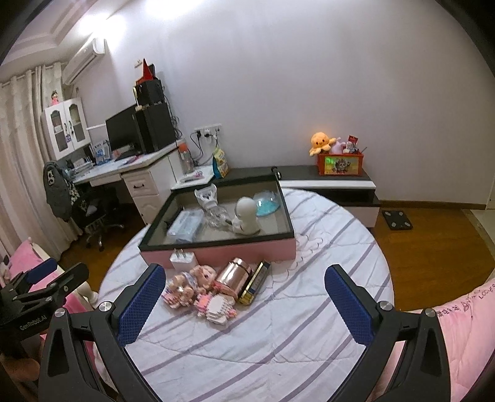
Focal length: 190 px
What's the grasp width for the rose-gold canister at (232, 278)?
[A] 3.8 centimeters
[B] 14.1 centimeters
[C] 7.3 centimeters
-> [A] 3.8 centimeters
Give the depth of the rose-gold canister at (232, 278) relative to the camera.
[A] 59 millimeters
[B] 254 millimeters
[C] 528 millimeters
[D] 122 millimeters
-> [B] 254 millimeters
